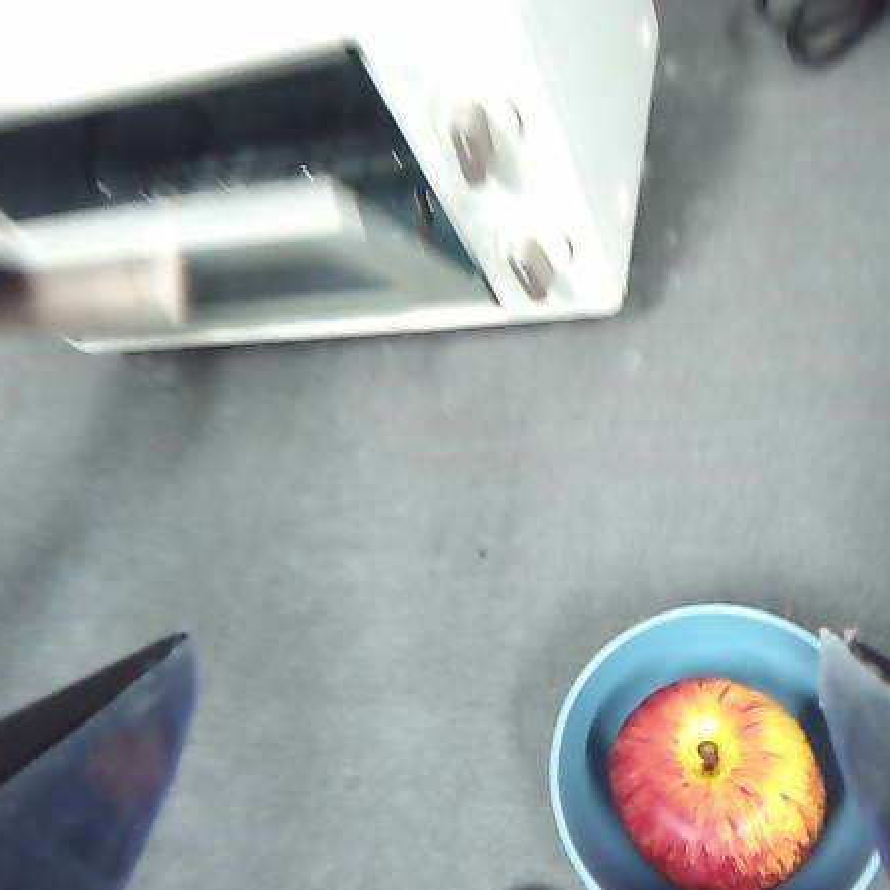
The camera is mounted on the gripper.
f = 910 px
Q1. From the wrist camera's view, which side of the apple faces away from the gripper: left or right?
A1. right

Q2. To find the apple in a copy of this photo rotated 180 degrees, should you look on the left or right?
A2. left

